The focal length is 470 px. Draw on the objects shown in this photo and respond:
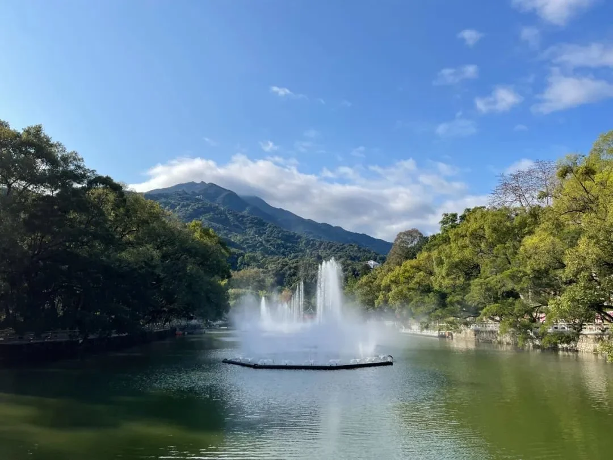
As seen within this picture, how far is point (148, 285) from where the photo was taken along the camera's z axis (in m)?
34.2

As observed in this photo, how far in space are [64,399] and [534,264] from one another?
21999 mm

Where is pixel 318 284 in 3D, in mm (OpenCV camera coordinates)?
(1766, 7929, 67688)

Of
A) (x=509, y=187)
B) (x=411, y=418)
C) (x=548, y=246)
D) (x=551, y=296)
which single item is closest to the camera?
(x=411, y=418)

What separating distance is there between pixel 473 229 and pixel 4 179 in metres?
32.4

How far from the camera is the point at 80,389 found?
59.6 feet

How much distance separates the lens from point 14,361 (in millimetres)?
25328

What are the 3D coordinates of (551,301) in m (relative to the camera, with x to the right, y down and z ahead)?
(9.47, 2.75, 18.03)

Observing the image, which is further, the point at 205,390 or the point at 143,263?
the point at 143,263

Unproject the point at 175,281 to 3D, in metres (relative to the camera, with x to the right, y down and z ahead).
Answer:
(-10.62, 4.15, 37.78)

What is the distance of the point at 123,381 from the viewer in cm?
2003

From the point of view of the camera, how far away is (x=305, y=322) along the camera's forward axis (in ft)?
246

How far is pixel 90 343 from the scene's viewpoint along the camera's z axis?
33312 millimetres

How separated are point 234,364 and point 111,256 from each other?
38.7ft

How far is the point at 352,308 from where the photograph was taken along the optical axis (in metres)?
77.0

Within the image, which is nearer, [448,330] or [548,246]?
[548,246]

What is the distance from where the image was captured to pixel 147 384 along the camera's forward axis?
1945 cm

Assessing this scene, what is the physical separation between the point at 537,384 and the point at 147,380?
1634cm

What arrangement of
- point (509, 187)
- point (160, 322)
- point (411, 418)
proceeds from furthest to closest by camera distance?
point (160, 322), point (509, 187), point (411, 418)

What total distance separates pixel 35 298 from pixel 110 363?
5.91 meters

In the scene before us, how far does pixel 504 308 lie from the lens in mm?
28906

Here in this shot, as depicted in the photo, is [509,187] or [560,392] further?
[509,187]

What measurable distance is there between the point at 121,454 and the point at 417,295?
42.7 m
